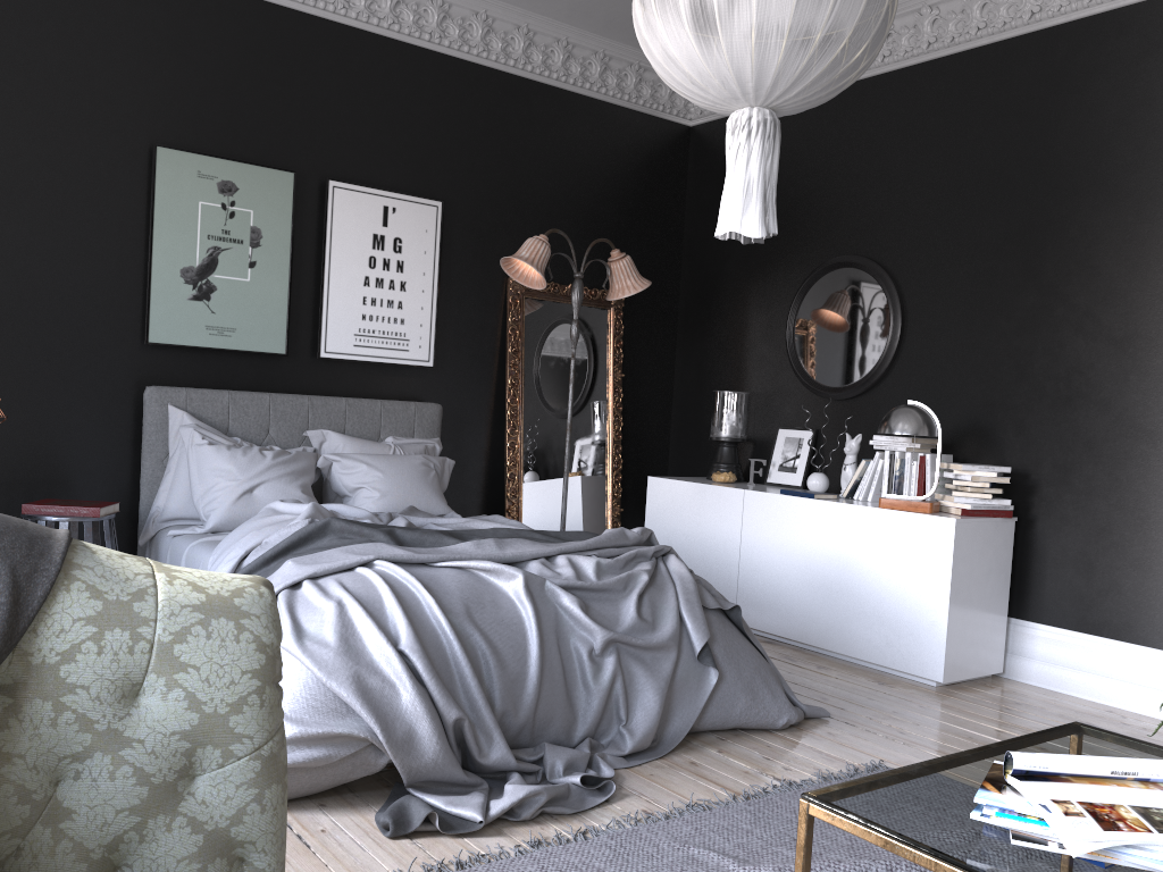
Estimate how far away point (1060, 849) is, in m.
1.878
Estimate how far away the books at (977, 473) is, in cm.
544.3
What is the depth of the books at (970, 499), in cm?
543.3
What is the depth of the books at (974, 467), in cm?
542.4
